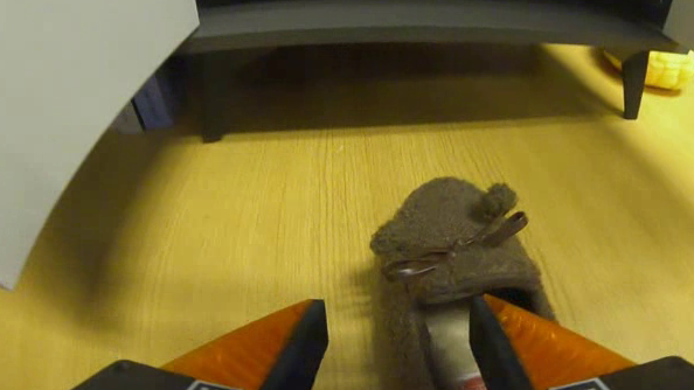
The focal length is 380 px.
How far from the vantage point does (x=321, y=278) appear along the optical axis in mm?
256

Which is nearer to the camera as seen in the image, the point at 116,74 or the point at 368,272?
the point at 116,74

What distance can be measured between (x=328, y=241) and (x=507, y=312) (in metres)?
0.165

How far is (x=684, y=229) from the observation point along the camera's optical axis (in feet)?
0.763

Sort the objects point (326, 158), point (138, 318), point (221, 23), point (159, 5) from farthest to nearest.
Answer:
point (326, 158), point (221, 23), point (138, 318), point (159, 5)

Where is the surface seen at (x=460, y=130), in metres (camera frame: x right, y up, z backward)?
(0.114, 0.073, -0.357)

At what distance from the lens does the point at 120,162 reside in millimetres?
354

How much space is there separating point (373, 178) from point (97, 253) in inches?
10.29

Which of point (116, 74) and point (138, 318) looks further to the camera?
point (138, 318)

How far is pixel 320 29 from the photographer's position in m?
0.256

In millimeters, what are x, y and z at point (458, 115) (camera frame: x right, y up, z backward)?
(119, 95, -375)

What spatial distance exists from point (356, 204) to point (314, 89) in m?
0.202

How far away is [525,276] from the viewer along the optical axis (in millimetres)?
162

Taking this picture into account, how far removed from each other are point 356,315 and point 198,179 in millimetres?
203

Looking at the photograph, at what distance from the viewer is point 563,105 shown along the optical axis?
375 mm

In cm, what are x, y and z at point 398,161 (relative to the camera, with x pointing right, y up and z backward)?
(4.7, 3.4, -33.2)

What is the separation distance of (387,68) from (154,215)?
342 millimetres

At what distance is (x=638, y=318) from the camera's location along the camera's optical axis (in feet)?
0.632

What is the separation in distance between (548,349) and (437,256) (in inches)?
3.42

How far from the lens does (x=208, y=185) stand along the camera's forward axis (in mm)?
327

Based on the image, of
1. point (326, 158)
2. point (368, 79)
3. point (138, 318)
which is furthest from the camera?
point (368, 79)

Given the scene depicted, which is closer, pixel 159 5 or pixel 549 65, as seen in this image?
pixel 159 5

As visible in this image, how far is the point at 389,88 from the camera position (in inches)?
16.49
